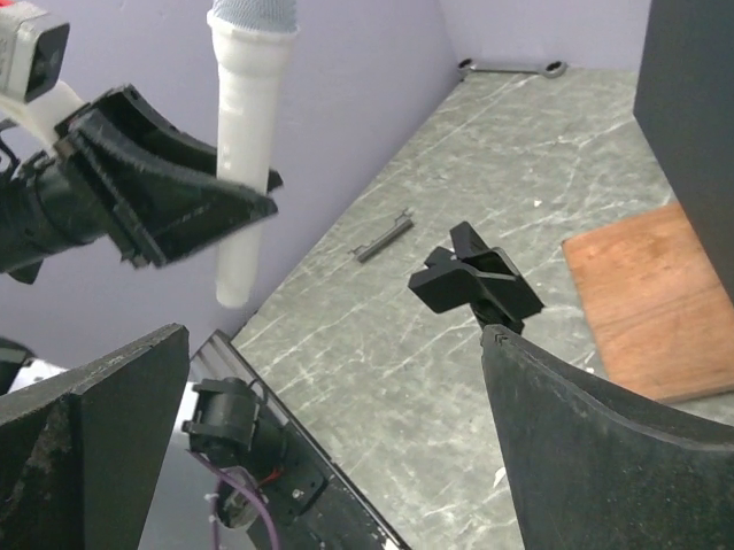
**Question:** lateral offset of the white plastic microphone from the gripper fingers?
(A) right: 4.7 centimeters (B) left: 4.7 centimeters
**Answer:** B

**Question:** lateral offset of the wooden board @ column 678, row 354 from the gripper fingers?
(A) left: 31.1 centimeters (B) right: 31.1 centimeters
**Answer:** B

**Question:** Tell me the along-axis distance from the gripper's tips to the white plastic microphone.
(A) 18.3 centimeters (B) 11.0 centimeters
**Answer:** A

